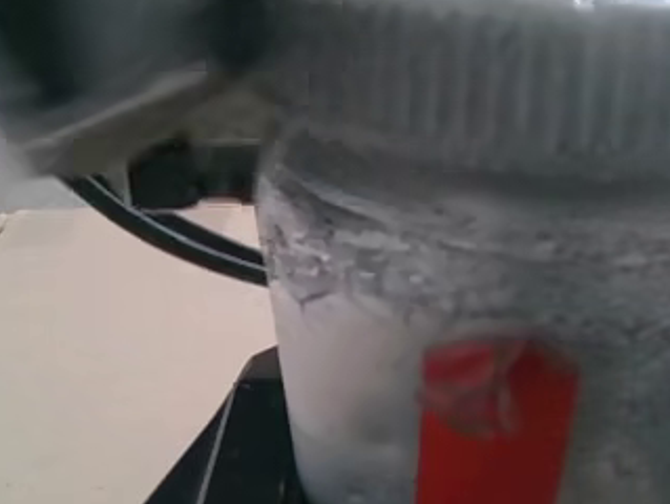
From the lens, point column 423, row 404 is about 55 mm away.
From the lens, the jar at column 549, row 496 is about 55 mm away.
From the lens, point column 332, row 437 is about 60 mm away.
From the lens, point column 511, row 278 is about 54 mm away.
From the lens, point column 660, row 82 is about 52 mm away.
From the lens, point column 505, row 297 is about 54 mm away.
